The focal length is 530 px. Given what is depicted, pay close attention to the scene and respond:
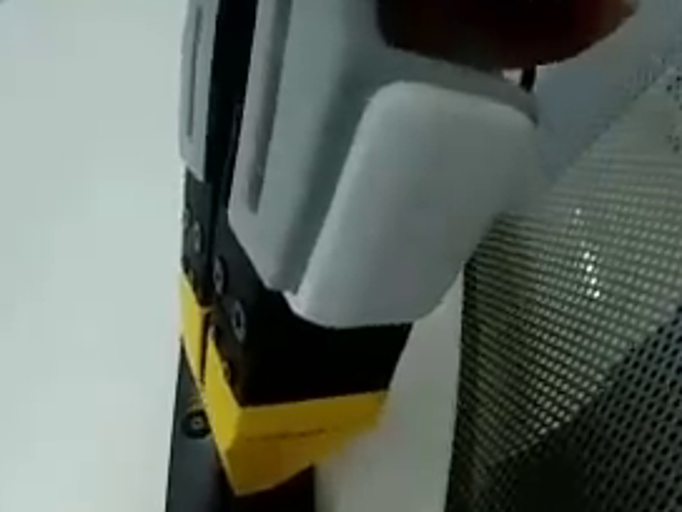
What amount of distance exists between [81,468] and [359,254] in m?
0.126

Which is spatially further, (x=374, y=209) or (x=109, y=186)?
(x=109, y=186)

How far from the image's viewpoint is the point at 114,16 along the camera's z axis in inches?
14.34

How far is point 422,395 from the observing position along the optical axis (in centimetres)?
16.3

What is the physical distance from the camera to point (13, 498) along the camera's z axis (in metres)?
0.118

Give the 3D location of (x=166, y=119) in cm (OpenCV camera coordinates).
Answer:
(-8.8, -7.2, 25.8)

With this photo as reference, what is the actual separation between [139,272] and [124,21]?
0.270 metres

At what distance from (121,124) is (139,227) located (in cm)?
8.4

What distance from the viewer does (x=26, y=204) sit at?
203 millimetres

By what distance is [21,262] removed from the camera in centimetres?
18.0

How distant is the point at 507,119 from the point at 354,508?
0.399 ft

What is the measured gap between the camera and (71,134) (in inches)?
9.55

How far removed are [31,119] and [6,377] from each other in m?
0.171

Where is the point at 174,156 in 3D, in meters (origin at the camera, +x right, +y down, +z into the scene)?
(-0.076, -0.047, 0.235)

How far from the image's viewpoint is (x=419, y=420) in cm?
15.7

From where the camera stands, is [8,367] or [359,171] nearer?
[359,171]

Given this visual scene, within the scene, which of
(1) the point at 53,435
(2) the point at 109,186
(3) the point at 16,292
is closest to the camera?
(1) the point at 53,435

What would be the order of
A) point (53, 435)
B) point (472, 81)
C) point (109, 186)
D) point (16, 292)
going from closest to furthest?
point (472, 81) < point (53, 435) < point (16, 292) < point (109, 186)

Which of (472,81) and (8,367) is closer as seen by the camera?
(472,81)

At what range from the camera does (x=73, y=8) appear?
14.96 inches

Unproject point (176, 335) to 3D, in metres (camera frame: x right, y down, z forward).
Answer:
(-0.054, 0.026, 0.167)

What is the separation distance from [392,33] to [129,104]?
0.869ft

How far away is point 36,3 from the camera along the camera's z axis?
1.294ft
